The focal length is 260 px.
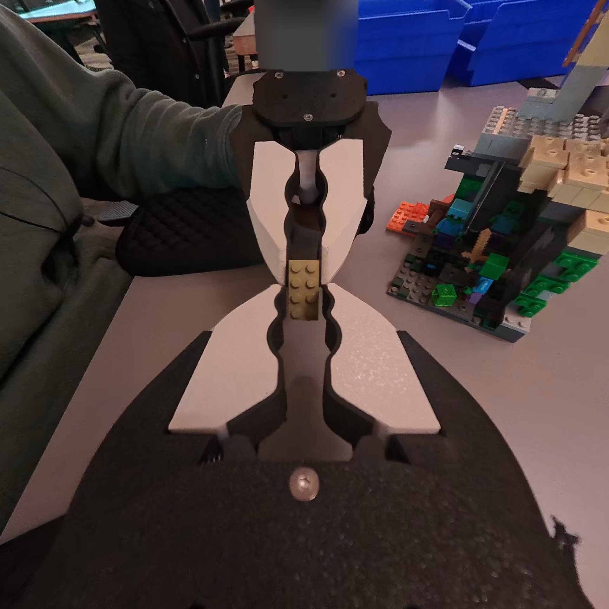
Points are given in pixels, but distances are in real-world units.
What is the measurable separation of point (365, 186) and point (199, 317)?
0.166m

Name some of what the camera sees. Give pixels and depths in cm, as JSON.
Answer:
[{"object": "long olive brick", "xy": [304, 290], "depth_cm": 13.6}]

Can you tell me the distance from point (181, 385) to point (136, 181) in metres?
0.343

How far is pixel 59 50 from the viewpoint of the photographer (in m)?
0.247

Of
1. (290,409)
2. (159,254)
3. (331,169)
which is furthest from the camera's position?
(159,254)

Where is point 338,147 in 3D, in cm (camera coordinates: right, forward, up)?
(2.1, 15.4, 9.5)

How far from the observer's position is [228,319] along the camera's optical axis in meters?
0.100

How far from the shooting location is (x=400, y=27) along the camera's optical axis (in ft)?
1.308

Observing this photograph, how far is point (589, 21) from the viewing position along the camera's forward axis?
14.3cm

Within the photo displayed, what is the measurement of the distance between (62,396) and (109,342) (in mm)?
47

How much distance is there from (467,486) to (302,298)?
0.099 m

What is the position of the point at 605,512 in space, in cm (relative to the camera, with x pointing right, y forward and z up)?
(15.5, 13.2, -10.7)

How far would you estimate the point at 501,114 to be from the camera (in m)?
0.187

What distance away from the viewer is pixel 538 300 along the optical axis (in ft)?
0.552

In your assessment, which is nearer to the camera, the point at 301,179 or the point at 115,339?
the point at 301,179

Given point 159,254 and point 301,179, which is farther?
point 159,254

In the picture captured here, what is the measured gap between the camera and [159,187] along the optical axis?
31.3cm

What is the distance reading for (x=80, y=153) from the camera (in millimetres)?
277
